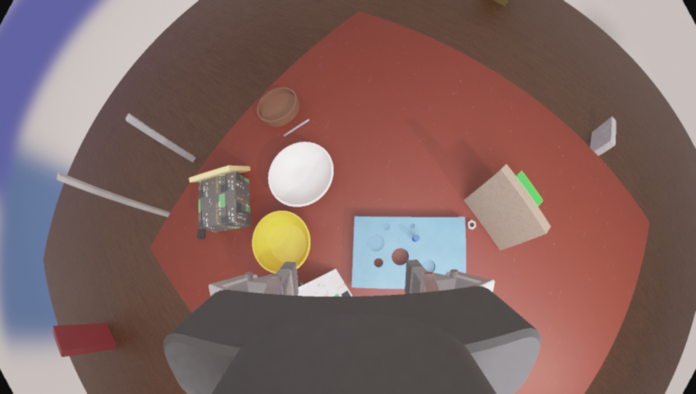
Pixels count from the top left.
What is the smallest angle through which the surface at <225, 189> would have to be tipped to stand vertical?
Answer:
90 degrees
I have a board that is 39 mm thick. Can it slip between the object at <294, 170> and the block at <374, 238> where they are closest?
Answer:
yes
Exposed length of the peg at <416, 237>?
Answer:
23 mm
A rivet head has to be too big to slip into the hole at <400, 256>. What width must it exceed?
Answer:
32 mm
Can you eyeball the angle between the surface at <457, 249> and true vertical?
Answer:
90 degrees
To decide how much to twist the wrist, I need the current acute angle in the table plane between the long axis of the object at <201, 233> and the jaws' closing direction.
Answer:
90 degrees
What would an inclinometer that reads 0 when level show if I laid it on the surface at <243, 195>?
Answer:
90 degrees
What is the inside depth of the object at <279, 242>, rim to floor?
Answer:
40 mm
